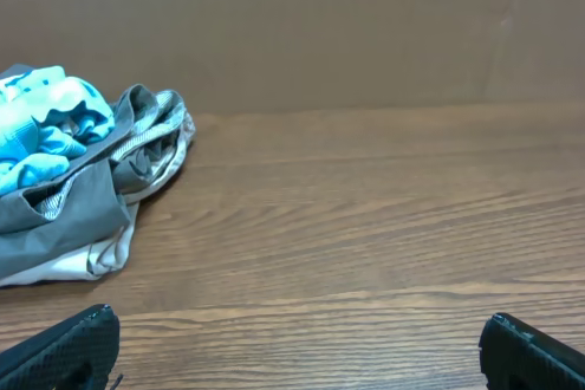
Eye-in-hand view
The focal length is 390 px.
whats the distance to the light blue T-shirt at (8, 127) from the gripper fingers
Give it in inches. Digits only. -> 12.1
